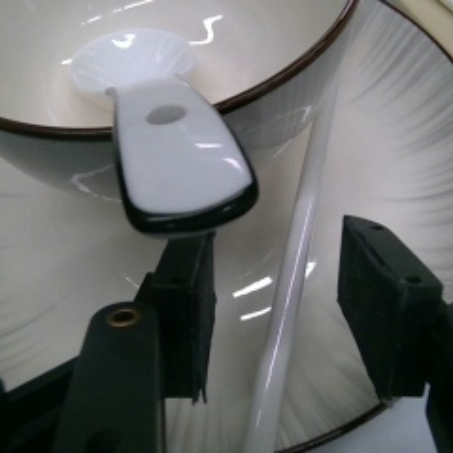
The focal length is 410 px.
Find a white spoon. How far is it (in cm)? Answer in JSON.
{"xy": [187, 180], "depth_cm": 5.3}
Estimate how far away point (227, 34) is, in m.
0.149
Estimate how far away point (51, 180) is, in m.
0.097
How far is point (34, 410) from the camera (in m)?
0.062
